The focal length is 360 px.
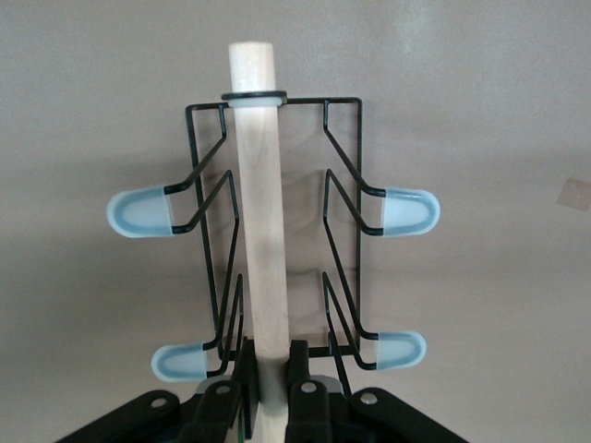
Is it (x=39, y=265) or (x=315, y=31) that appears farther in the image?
(x=39, y=265)

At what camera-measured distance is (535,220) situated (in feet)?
1.01

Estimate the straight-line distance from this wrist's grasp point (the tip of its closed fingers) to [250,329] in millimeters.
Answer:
175

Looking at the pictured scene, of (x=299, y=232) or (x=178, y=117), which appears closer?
(x=178, y=117)

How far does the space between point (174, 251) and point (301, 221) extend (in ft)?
0.38

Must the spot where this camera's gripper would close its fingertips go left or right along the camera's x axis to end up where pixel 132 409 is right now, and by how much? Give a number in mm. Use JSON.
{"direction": "left", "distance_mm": 39}

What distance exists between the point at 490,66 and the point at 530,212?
12.8 cm

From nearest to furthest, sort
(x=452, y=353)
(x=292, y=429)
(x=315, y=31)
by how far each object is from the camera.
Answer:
(x=292, y=429)
(x=315, y=31)
(x=452, y=353)

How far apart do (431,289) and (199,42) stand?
282 millimetres

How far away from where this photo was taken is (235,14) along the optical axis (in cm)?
25.7

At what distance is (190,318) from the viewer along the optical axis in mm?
332

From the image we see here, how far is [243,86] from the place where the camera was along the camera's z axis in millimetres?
107

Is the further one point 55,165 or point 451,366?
point 451,366

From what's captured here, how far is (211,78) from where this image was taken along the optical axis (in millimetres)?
270

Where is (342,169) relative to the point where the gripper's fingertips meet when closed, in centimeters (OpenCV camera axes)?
(4.6, -10.8, 12.8)

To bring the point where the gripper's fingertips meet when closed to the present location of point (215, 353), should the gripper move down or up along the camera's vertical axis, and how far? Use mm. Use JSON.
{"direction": "down", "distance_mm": 63}

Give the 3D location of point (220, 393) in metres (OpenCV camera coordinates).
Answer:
(-0.025, 0.055, 0.115)

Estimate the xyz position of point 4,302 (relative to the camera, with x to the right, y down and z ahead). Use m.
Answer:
(-0.269, 0.070, 0.325)

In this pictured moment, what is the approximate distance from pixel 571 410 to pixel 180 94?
19.19 inches

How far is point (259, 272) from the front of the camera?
0.412 ft

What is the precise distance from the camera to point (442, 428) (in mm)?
95

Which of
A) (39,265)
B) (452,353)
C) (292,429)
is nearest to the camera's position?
(292,429)

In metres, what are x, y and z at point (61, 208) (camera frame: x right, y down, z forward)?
(-0.199, -0.015, 0.299)

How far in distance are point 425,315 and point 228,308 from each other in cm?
18.4

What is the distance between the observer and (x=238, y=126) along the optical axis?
0.11 m

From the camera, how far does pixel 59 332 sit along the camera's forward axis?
1.098ft

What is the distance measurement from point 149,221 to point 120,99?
0.18m
